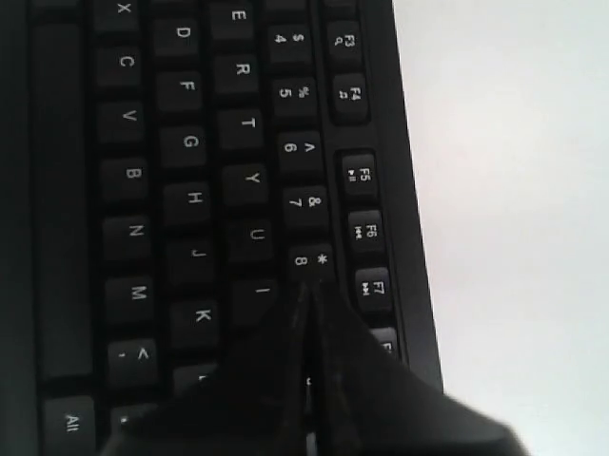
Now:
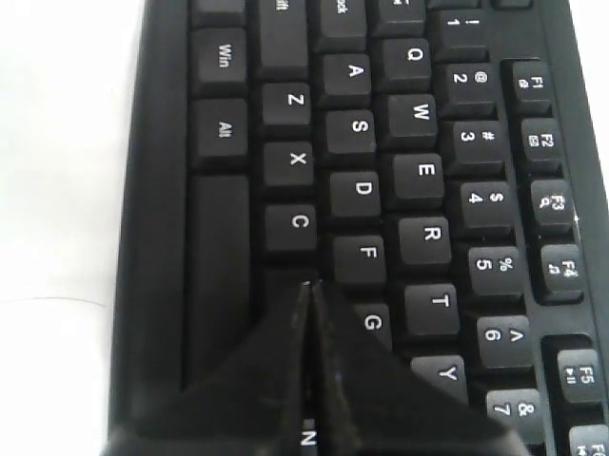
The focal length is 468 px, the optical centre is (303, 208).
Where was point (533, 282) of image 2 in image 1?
[328, 106]
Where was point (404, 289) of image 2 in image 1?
[218, 113]
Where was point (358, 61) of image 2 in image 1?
out of view
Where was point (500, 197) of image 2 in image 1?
[301, 36]
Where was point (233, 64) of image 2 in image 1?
out of view
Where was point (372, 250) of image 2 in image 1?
[191, 83]
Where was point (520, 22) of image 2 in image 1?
out of view
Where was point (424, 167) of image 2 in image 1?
[237, 12]
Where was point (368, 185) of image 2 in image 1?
[188, 29]
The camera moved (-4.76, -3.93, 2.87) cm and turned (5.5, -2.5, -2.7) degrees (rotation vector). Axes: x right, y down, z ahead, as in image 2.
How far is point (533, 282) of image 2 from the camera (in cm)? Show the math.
In image 1: (328, 106)
Lens distortion: small
Corrected for the turn = (328, 106) rotated by (-5.5, 2.5, 2.7) degrees = (352, 154)
Parallax in x = 352 - 533 = -181 px
Pixels from centre = 352 - 303 = 49 px
Depth = (focal length · move right - pixels from centre · move ahead) / parallax = (468 · (-4.76) - 49 · 2.87) / (-181) = (-2227.68 - 140.63) / (-181) = -2368.31 / (-181) = 13.1 cm
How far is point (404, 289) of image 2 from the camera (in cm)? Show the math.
In image 1: (218, 113)
Lens distortion: small
Corrected for the turn = (218, 113) rotated by (-5.5, 2.5, 2.7) degrees = (243, 156)
Parallax in x = 243 - 404 = -161 px
Pixels from centre = 243 - 303 = -60 px
Depth = (focal length · move right - pixels from centre · move ahead) / parallax = (468 · (-4.76) - (-60) · 2.87) / (-161) = (-2227.68 - (-172.2)) / (-161) = -2055.48 / (-161) = 12.8 cm
